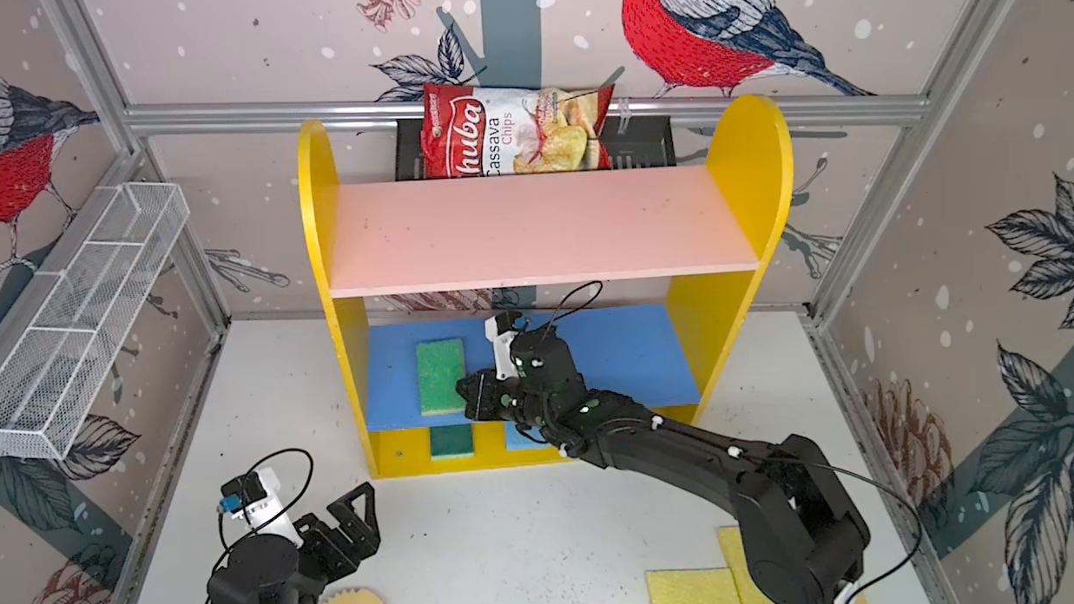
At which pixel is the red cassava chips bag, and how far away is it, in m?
(470, 133), 0.883 m
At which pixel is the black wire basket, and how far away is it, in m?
(635, 140), 0.950 m
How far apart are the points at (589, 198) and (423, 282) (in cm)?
25.6
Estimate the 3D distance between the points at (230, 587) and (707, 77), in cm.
91.6
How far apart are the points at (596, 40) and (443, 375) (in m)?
0.528
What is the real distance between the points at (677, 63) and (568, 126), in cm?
20.5
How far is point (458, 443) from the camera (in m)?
1.014
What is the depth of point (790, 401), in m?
1.110
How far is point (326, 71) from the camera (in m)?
0.912
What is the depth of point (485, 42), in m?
0.903
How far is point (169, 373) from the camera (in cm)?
117.4
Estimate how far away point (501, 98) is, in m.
0.871
